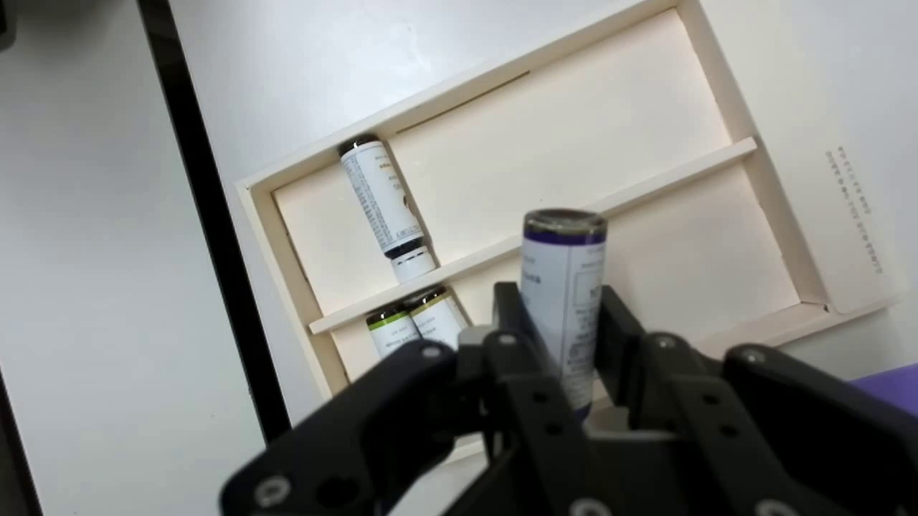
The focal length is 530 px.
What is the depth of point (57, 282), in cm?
33.0
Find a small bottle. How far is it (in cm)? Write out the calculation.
Location: (374, 181)
Edge pixels: (356, 137), (417, 276)
Apparent size = sqrt((417 - 356)**2 + (276 - 137)**2) = 152 px
True size ~ 8.1 cm
Distance = focal length * true size / apparent size = 530 * 8.1 / 152 = 28.2 cm
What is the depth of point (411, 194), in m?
0.299
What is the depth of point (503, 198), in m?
0.293
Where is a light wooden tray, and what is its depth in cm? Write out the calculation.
Location: (651, 120)
Edge pixels: (298, 335), (834, 120)
Apparent size = sqrt((834 - 298)**2 + (335 - 120)**2) = 578 px
True size ~ 28.4 cm
Distance = focal length * true size / apparent size = 530 * 28.4 / 578 = 26.0 cm
